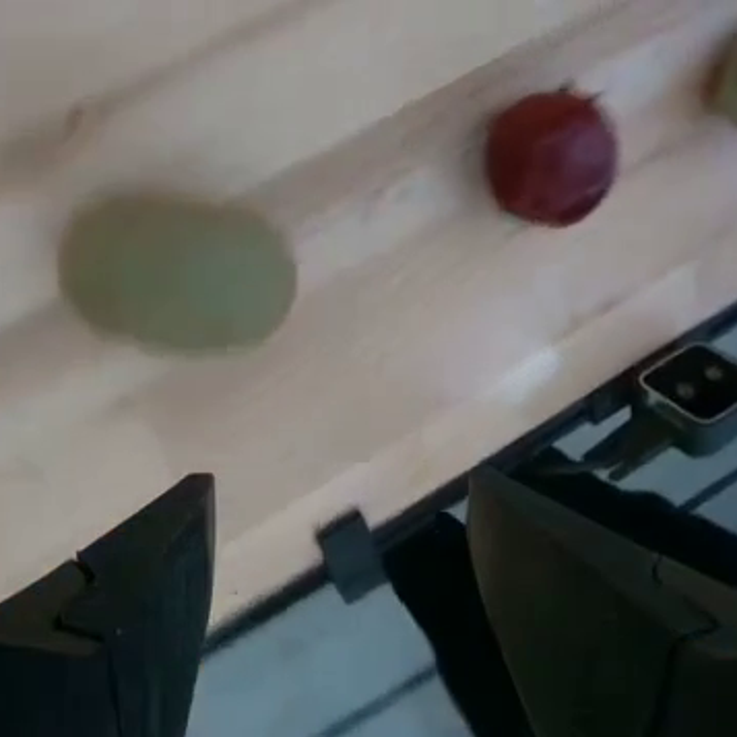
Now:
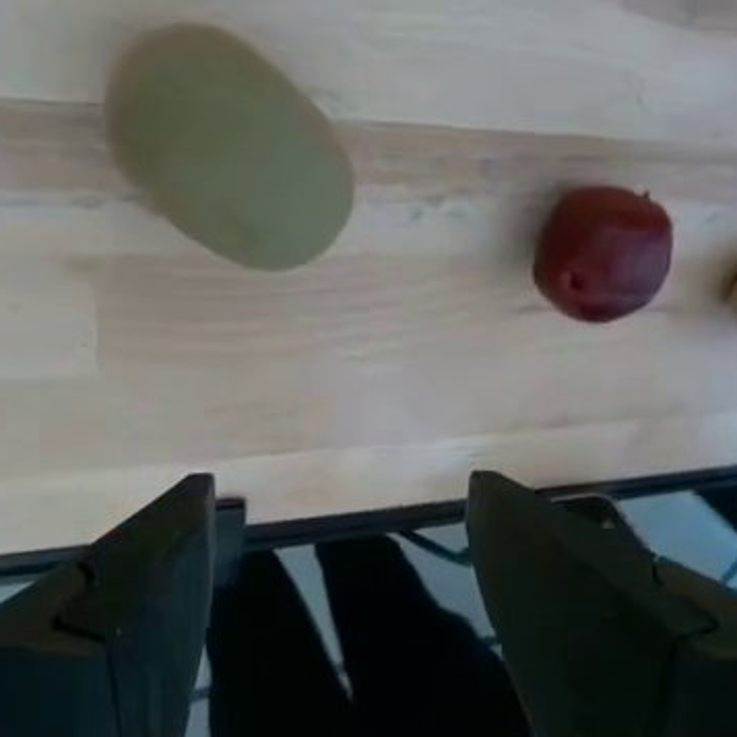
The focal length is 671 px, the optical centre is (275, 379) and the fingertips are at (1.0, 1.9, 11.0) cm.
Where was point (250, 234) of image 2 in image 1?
[219, 331]
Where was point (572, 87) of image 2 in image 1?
[445, 35]
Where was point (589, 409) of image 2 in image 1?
[631, 278]
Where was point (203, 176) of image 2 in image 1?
[157, 314]
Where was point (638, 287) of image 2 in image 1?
[597, 174]
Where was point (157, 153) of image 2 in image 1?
[115, 317]
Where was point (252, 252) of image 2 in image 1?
[232, 338]
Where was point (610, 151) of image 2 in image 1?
[516, 59]
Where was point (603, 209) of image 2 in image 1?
[527, 125]
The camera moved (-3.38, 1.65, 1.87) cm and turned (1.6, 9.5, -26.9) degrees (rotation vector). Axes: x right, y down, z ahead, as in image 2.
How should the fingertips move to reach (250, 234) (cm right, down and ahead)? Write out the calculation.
In image 1: (219, 331)
Lens distortion: small
With the camera's turn undone = (219, 331) rotated by (-1.6, -9.5, 26.9) degrees = (133, 302)
Disparity in x = 133 − 250 = -117 px
Pixels from centre = 133 − 275 = -142 px
Depth = (focal length × move right − pixels from centre × move ahead) ÷ disparity = (671 × (-3.38) − (-142) × 1.87) ÷ (-117) = (-2267.98 − (-265.54)) ÷ (-117) = -2002.44 ÷ (-117) = 17.1 cm
Right of the camera = (x − centre x) × depth ÷ focal length = (250 − 275) × 17.1 ÷ 671 = -0.6 cm
Down from the camera = (y − centre y) × depth ÷ focal length = (234 − 379) × 17.1 ÷ 671 = -3.7 cm
Offset = (right, down, depth) − fingertips = (-0.6, -3.7, 17.1) − (1.0, 1.9, 11.0) = (-1.6, -5.6, 6.1) cm
Between the fingers? no
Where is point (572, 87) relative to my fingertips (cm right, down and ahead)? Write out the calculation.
In image 1: (445, 35)
Lens distortion: small
With the camera's turn undone = (445, 35) rotated by (-1.6, -9.5, 26.9) degrees = (457, 155)
Disparity in x = 457 − 572 = -115 px
Pixels from centre = 457 − 275 = 182 px
Depth = (focal length × move right − pixels from centre × move ahead) ÷ disparity = (671 × (-3.38) − 182 × 1.87) ÷ (-115) = (-2267.98 − 340.34) ÷ (-115) = -2608.32 ÷ (-115) = 22.7 cm
Right of the camera ≈ 10.2 cm
Down from the camera ≈ -10.0 cm
Offset = (right, down, depth) − fingertips = (10.2, -10.0, 22.7) − (1.0, 1.9, 11.0) = (9.2, -11.9, 11.7) cm
Between the fingers? no
